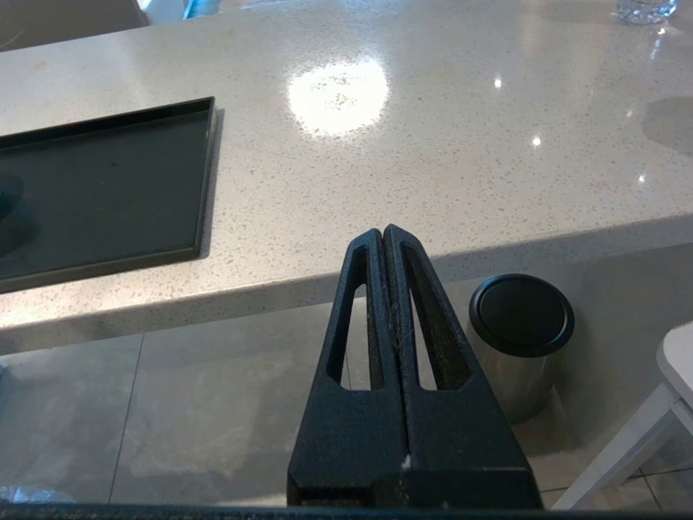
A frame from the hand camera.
the point at <61, 201> compared to the point at <34, 391>, nearer: the point at <61, 201>
3D distance between the point at <589, 290> and the point at <61, 201>: 86.0 centimeters
lens-to-point at <118, 443> distance: 114.1 centimeters
estimated depth of the point at <319, 259>: 37.4 centimeters
